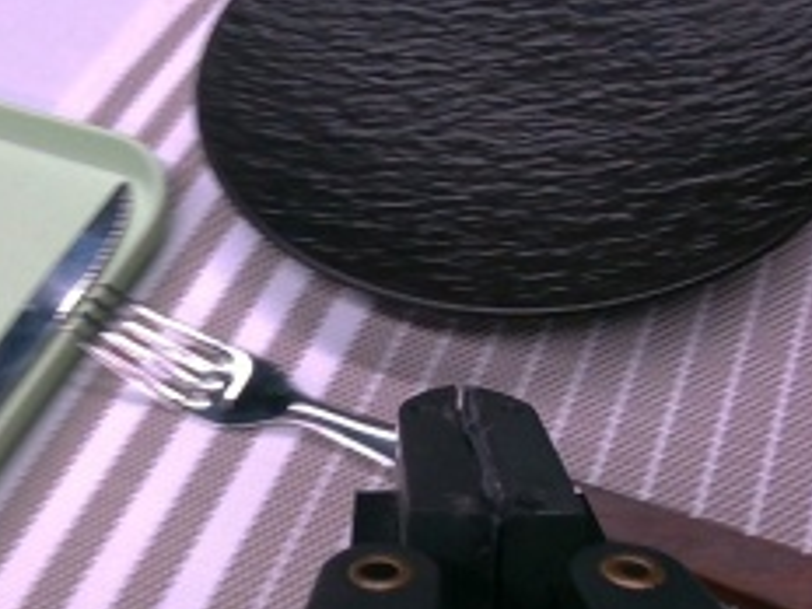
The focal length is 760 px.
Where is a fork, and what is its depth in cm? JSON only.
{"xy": [176, 362], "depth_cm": 22.1}
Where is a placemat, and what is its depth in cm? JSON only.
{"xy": [754, 400], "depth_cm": 19.7}
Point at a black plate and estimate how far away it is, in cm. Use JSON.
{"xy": [516, 152], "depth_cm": 23.6}
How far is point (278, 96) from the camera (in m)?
0.25
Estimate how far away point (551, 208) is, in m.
0.22
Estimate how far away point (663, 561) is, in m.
0.07
